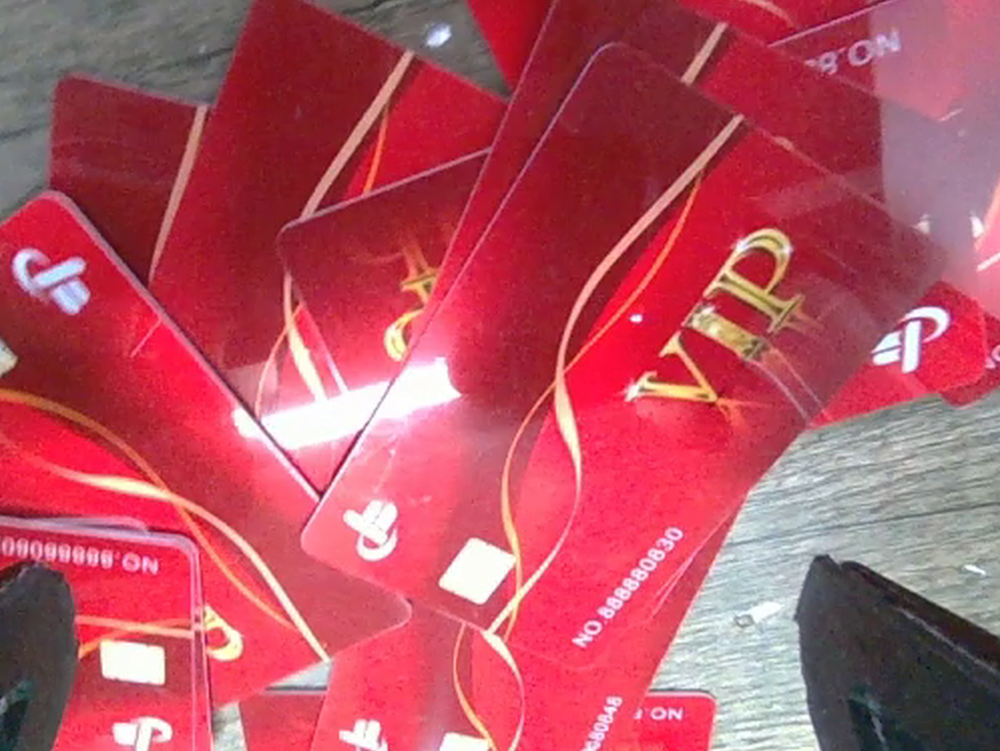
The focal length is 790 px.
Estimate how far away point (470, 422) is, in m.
0.113
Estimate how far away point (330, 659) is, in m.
0.134
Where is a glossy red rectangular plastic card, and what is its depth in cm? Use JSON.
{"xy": [657, 314], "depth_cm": 10.5}
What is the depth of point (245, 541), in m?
0.123
